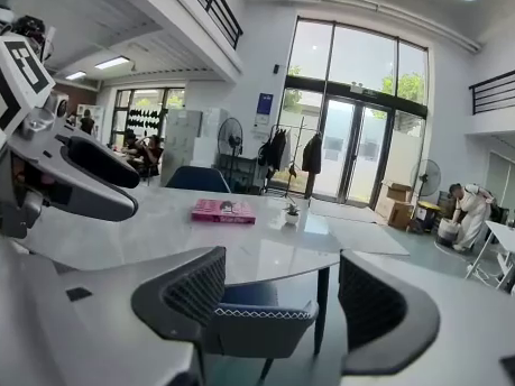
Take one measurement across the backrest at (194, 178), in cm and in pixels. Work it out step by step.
True span ≈ 35.4 cm
Edge pixels: (171, 176), (224, 181)
Span in pixels = sqrt((224 - 171)^2 + (181 - 176)^2) = 53 px
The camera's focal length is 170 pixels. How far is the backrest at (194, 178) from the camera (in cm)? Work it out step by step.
Depth = focal length * true span / span in pixels = 170 * 35.4 / 53 = 113.5 cm
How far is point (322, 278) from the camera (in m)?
0.597
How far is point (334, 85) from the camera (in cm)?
360.5
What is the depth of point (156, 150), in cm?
329.6
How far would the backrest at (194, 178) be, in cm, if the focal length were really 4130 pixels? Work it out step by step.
Depth = focal length * true span / span in pixels = 4130 * 35.4 / 53 = 2758.5 cm
